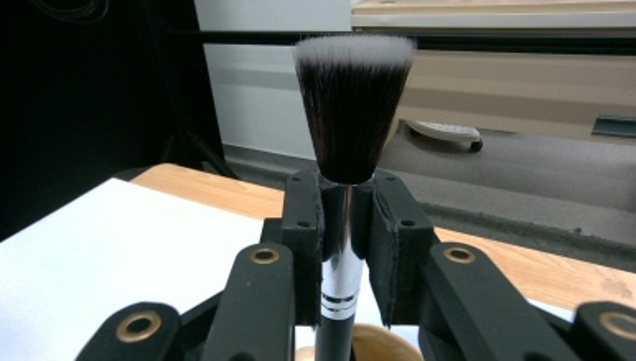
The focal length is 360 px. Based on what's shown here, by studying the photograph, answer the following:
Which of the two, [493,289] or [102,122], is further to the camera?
[102,122]

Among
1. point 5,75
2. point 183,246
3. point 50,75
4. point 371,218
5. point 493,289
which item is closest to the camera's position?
point 493,289

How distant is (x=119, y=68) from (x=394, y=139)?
1.390m

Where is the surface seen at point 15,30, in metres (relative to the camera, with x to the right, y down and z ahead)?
(-0.935, -0.464, 1.078)

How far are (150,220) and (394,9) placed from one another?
1.085 metres

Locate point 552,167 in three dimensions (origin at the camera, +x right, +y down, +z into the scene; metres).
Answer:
(1.092, -0.061, 1.677)

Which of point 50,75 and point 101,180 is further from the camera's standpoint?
point 101,180

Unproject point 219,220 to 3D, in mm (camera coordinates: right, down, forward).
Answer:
(-132, 53, 481)

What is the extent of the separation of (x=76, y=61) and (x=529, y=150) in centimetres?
202.4

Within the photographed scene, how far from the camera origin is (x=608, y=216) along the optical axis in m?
1.366

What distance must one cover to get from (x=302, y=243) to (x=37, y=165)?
4.837 ft

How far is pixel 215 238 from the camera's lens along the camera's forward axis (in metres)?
0.449

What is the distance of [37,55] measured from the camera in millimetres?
1135

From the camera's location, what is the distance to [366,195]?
89 mm

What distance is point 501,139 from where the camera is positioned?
6.345 feet

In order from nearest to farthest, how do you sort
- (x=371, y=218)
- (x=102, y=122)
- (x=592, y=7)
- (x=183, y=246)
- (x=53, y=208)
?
(x=371, y=218)
(x=183, y=246)
(x=592, y=7)
(x=53, y=208)
(x=102, y=122)

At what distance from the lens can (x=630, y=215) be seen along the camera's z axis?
4.471 ft

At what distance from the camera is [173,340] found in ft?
0.180

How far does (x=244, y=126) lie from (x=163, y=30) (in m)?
0.576

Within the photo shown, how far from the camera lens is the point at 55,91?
1199 millimetres

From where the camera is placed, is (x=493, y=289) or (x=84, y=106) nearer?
(x=493, y=289)

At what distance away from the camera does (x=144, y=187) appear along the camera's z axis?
0.603 m

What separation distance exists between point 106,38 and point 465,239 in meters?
1.435
